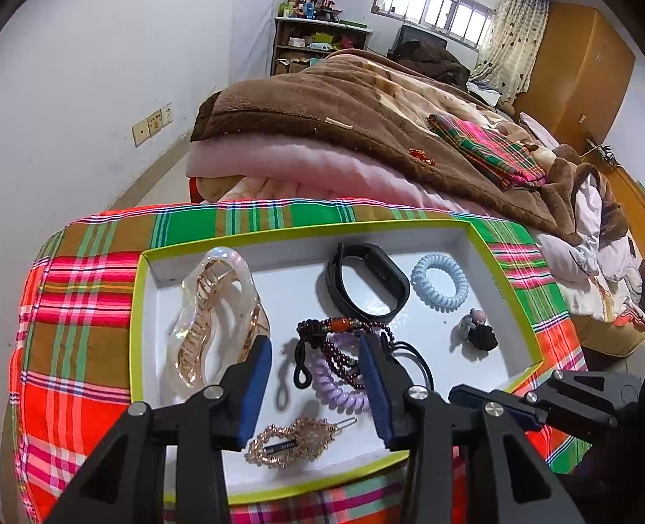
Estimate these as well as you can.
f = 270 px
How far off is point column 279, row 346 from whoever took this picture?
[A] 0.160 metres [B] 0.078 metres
A
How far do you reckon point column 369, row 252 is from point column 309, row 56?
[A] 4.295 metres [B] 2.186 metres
B
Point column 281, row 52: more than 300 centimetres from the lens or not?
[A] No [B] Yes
A
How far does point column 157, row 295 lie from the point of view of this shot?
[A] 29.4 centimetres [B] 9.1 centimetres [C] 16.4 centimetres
C
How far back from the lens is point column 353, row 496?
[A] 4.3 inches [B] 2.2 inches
A
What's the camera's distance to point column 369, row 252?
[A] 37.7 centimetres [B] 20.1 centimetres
B
